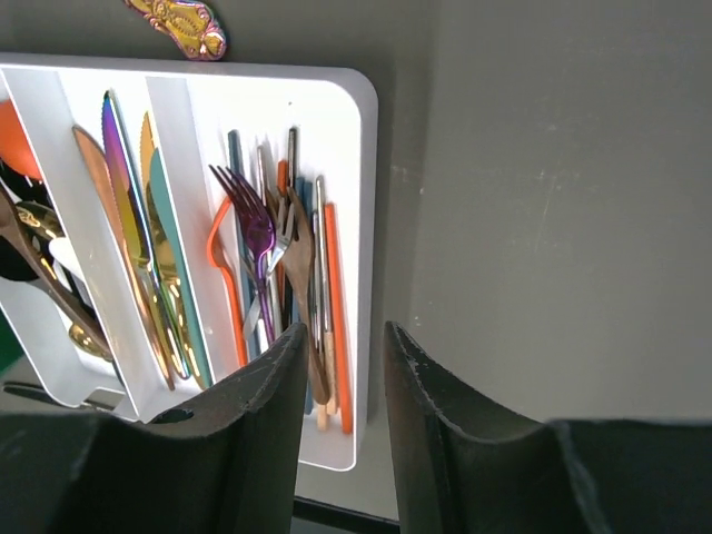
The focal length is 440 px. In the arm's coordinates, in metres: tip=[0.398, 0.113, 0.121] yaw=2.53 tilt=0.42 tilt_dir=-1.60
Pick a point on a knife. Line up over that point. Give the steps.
Knife: pixel (95, 160)
Going straight down, the gripper lands at: (393, 214)
Offset right in the picture ≈ -0.182 m
Offset up in the picture ≈ 0.017 m
Picture right, in the arm's axes = (cos(yaw), sin(yaw)) = (cos(2.53), sin(2.53)) = (-0.819, 0.574)
Picture up, in the arm's axes = (-sin(yaw), cos(yaw)) = (-0.574, -0.819)
Move = offset right · picture right + offset up · picture up = -0.182 · (-0.819, 0.574) + 0.017 · (-0.574, -0.819) = (0.139, -0.118) m
Goal = tip + move = (0.398, 0.113) + (0.139, -0.118) = (0.537, -0.005) m
Length of the move = √(0.139² + (-0.118)²) = 0.182 m
Lined up already (within 0.02 m)? 0.182 ≥ 0.02, so no
